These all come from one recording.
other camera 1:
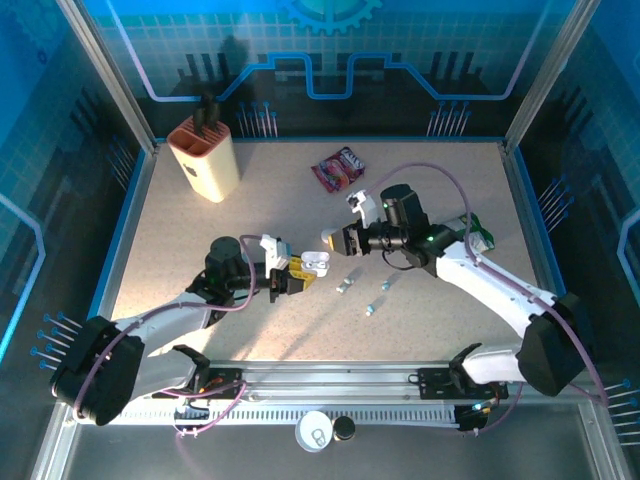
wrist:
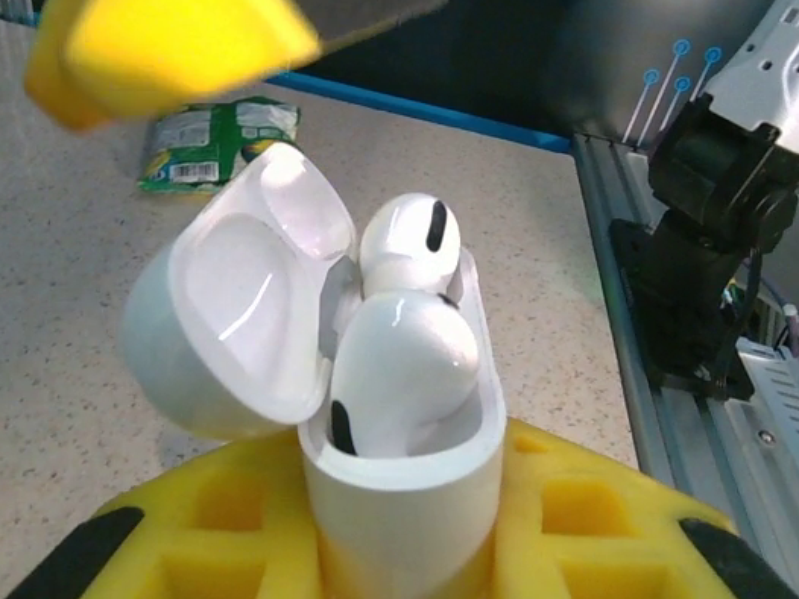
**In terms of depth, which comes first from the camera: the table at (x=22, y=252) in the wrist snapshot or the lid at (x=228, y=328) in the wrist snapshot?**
The lid

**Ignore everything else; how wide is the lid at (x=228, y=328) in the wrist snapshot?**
2.1 cm

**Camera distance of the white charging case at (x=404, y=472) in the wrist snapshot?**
5.3 cm

